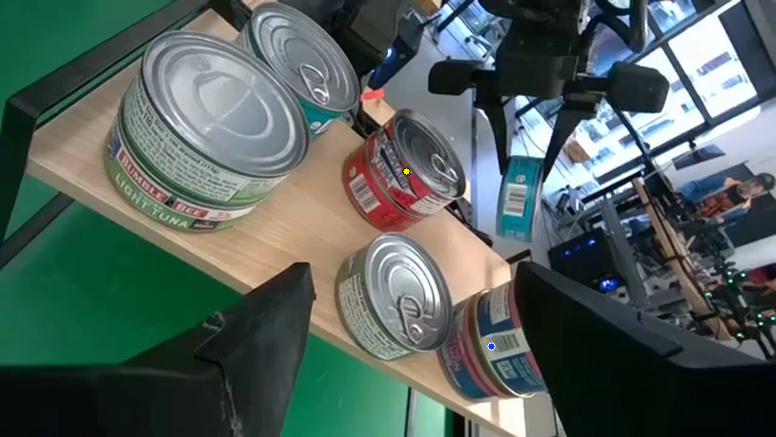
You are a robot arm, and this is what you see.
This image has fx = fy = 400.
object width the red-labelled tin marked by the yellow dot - 0.076 meters.
